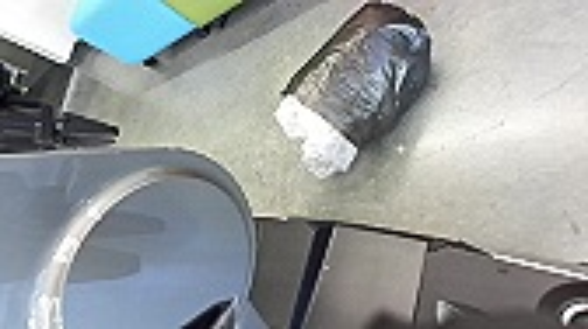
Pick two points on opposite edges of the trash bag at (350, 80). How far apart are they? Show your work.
True size ≈ 24.6 cm
Edge pixels: (320, 50), (394, 124)
Size in pixels = √((394 − 320)² + (124 − 50)²) = 105 px
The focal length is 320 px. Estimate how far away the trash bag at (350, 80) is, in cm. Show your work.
Distance from the camera = focal length × true size ÷ size in pixels = 320 × 24.6 ÷ 105 = 75.0 cm
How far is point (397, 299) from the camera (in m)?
0.480
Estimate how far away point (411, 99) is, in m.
0.766
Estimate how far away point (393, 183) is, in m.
0.782
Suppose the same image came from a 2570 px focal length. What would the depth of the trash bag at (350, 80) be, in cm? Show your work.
Distance from the camera = focal length × true size ÷ size in pixels = 2570 × 24.6 ÷ 105 = 602.1 cm
